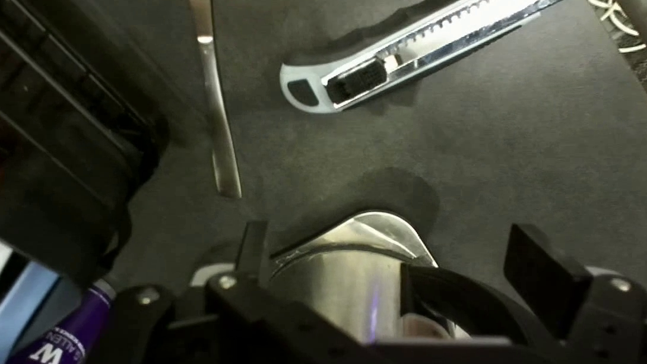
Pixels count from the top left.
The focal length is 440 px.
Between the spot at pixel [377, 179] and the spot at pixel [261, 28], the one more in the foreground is the spot at pixel [261, 28].
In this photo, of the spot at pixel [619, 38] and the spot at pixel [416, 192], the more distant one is the spot at pixel [416, 192].
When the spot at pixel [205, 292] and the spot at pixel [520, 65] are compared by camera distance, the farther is the spot at pixel [520, 65].
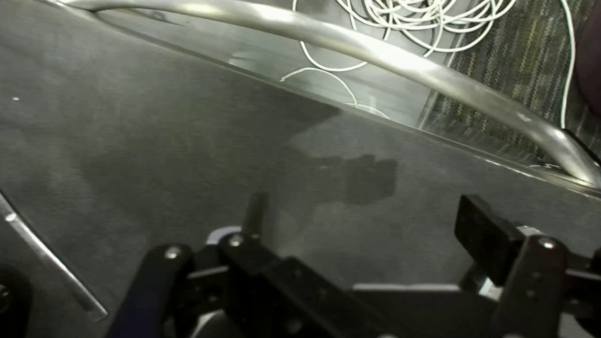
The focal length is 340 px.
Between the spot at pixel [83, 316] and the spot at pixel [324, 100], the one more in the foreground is the spot at pixel [324, 100].
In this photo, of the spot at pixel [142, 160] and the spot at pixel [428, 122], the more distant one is the spot at pixel [428, 122].
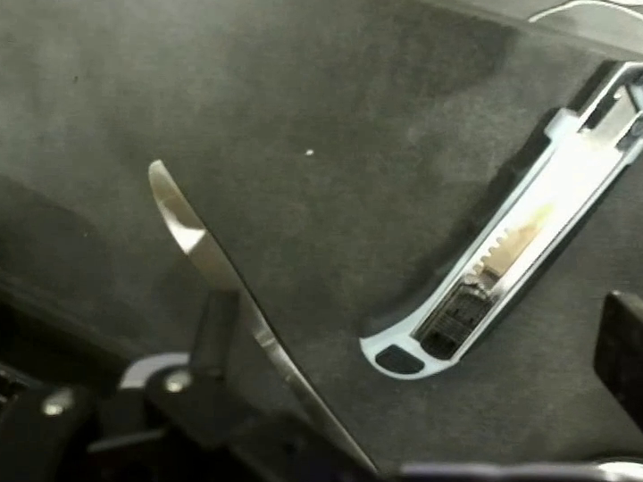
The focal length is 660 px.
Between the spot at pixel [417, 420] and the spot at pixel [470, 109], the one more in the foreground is the spot at pixel [470, 109].
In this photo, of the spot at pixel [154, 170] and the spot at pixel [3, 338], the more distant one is the spot at pixel [3, 338].
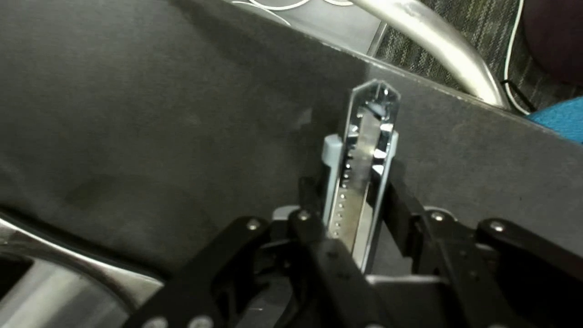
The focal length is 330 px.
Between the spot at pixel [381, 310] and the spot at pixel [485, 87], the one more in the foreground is the spot at pixel [381, 310].
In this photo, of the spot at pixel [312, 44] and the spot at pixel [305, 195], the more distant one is the spot at pixel [312, 44].
